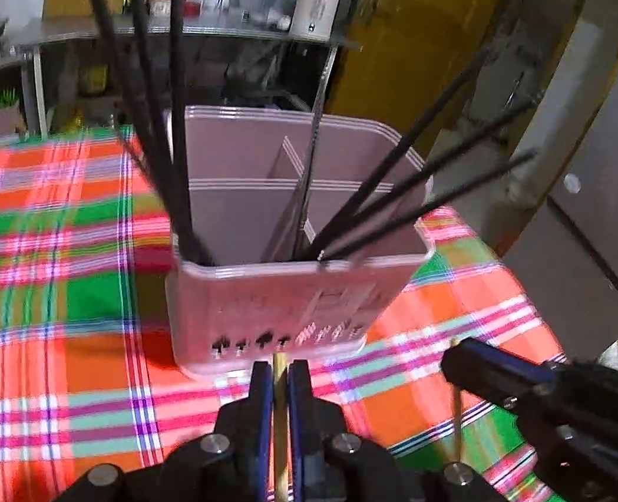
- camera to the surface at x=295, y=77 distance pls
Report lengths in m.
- Approximately 1.49 metres
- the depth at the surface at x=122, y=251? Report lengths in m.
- Approximately 0.27 metres
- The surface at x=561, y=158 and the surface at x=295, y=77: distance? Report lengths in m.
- Approximately 2.09 metres
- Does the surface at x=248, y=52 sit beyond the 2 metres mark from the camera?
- No
